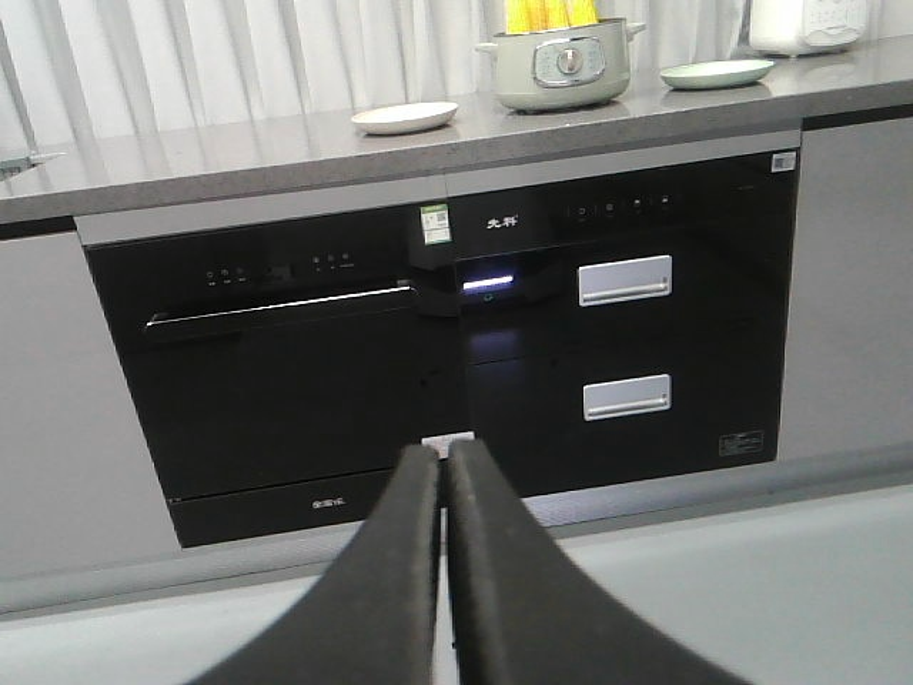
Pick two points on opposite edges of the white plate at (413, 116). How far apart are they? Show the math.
True span ≈ 17.1 cm
Opposite edges: (355, 124), (454, 112)
Span in pixels = sqrt((454 - 355)^2 + (124 - 112)^2) = 100 px
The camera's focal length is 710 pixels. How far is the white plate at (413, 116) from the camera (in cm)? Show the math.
Distance = focal length * true span / span in pixels = 710 * 17.1 / 100 = 121.4 cm
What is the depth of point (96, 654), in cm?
130.6
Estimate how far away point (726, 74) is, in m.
1.230
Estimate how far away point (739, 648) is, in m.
1.155
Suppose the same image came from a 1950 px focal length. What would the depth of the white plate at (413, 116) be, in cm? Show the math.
Distance = focal length * true span / span in pixels = 1950 * 17.1 / 100 = 333.4 cm
